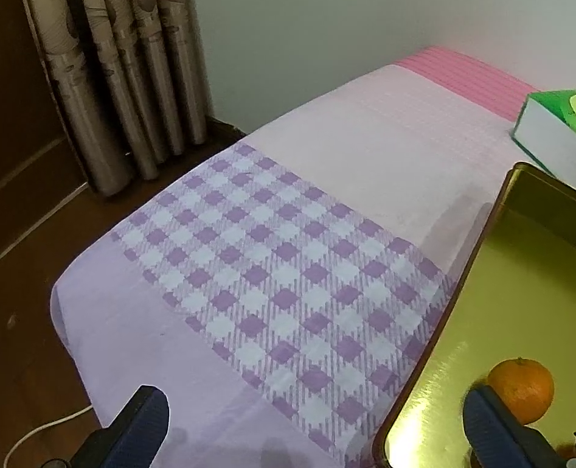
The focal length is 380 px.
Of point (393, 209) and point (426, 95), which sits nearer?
point (393, 209)

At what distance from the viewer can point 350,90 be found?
38.9 centimetres

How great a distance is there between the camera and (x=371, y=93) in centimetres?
38.7

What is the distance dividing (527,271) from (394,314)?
0.111 m

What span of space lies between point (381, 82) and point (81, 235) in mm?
926

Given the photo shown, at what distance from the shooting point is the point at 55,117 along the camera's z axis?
90.6cm

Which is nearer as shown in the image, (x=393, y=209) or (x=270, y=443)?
(x=270, y=443)

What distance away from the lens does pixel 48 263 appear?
3.029 feet

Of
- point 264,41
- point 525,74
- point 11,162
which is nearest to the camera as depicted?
point 525,74

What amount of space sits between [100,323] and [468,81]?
0.483 meters

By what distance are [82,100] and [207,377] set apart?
85.8 centimetres

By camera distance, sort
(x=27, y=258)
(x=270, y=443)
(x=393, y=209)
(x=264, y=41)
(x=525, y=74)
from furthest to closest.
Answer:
(x=27, y=258), (x=264, y=41), (x=525, y=74), (x=393, y=209), (x=270, y=443)

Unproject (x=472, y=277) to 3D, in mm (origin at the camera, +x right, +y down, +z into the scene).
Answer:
(123, 27, 228)

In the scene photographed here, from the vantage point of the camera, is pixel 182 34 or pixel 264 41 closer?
pixel 264 41

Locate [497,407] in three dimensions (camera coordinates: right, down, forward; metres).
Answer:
(0.057, 0.046, 0.082)

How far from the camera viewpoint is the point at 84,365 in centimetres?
20.3

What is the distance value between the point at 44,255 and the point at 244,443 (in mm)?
1043

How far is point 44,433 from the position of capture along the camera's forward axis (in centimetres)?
63.0

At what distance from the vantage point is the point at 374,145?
32.3 cm

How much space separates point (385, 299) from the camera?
0.729ft

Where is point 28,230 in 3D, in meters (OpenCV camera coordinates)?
(-0.835, -0.041, 1.004)

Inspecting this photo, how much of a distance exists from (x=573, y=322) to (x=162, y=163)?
113.5 centimetres

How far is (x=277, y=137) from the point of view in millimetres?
331
